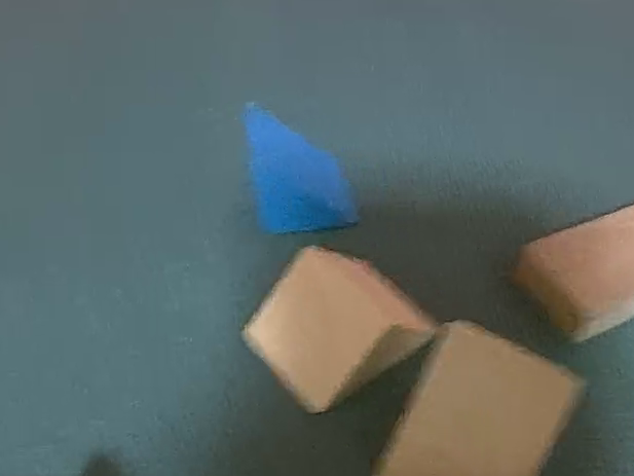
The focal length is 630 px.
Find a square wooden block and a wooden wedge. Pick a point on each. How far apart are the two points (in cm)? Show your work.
Square wooden block: at (478, 416), depth ≈ 12.4 cm
Wooden wedge: at (334, 324), depth ≈ 14.2 cm
Offset across the image ≈ 3.4 cm
Depth offset = 14.2 − 12.4 = 1.8 cm
Straight-line distance = √(offset across the image² + depth offset²) = √(3.4² + 1.8²) = 3.8 cm
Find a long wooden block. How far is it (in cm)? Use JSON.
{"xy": [617, 267], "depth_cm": 14.9}
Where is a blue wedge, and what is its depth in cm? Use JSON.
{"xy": [293, 175], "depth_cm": 16.5}
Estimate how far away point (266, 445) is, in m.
0.138
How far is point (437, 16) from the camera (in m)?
0.273
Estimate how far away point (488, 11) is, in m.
0.278
